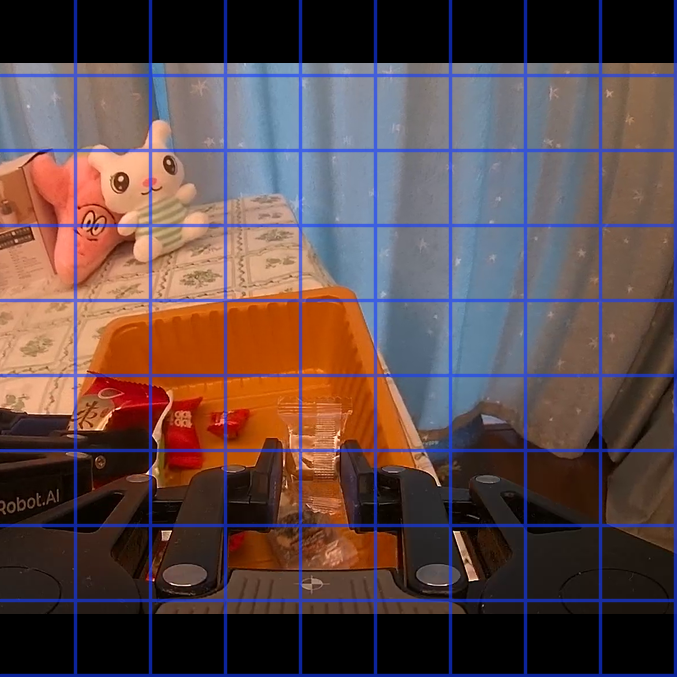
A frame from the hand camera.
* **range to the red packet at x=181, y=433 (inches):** 12
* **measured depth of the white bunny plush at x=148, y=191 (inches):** 20
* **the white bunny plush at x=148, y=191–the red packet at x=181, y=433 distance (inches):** 14
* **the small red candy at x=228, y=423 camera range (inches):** 12
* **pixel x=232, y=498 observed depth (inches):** 3
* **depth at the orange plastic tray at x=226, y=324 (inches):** 14
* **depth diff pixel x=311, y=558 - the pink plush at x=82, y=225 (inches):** -12
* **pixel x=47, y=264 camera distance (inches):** 21
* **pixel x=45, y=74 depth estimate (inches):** 23
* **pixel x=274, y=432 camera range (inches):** 13
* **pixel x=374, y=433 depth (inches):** 10
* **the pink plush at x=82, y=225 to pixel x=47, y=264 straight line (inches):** 4
